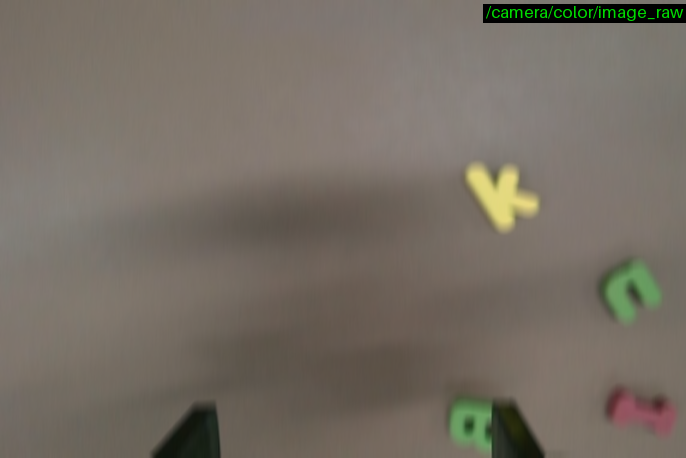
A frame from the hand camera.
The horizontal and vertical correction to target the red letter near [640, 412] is 14.3cm to the right and 3.7cm down.
